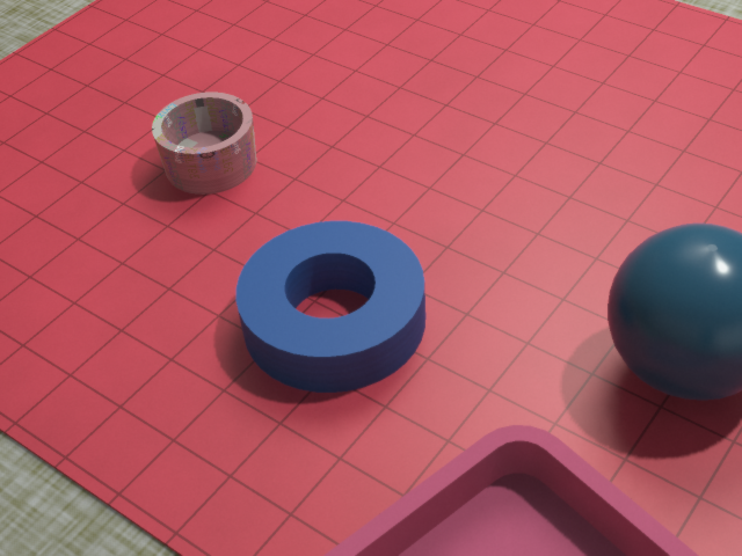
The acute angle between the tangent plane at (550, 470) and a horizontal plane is 90 deg.
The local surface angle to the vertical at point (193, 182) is 4 deg.
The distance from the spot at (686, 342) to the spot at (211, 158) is 8 inches.
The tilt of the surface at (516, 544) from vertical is 90 deg.
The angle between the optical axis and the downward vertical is 45 deg.
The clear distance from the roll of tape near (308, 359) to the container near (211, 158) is 2 inches.
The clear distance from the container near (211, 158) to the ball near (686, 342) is 6 inches.
